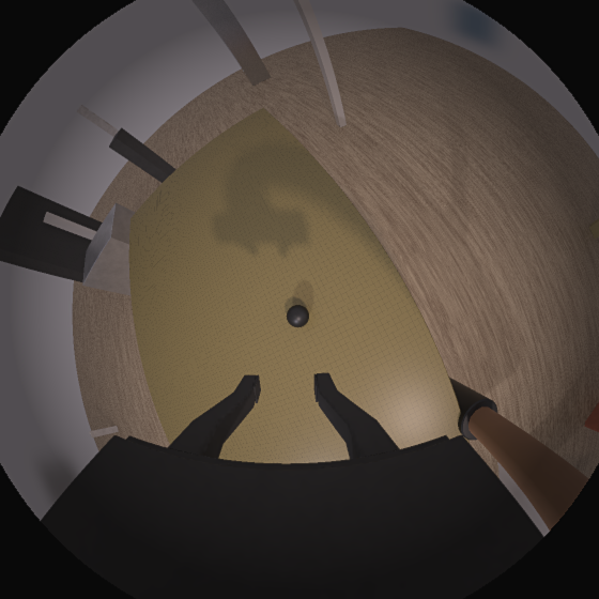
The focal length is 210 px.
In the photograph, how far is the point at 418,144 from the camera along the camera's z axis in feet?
3.19

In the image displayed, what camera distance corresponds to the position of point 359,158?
1.08 meters

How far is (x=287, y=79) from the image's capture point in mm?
1516

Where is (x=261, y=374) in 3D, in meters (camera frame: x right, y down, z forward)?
(-0.080, 0.158, 0.422)

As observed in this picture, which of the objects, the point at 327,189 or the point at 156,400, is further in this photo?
the point at 156,400

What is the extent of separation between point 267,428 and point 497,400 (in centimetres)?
113.7

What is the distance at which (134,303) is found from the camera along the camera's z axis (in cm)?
61.5

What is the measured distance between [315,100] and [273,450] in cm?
232.2

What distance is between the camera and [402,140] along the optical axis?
1.01 metres

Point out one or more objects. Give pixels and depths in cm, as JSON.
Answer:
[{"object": "ball", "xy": [297, 316], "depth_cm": 37.3}]

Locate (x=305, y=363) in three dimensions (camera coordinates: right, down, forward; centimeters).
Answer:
(1.1, 12.3, 39.8)

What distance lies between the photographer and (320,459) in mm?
354

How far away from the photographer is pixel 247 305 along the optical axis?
45.6 centimetres

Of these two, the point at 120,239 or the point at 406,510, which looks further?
the point at 120,239

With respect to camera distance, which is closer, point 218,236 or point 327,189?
point 327,189

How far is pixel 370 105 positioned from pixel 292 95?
829 mm

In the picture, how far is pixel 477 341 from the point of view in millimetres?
754

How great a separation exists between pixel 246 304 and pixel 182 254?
0.29m
